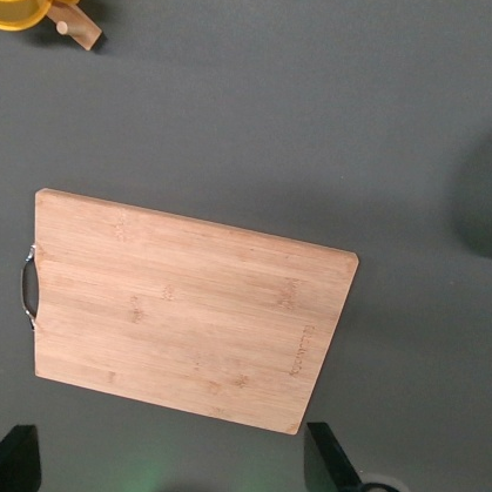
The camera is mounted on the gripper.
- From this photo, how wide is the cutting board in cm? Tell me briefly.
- Probably around 32.6 cm.
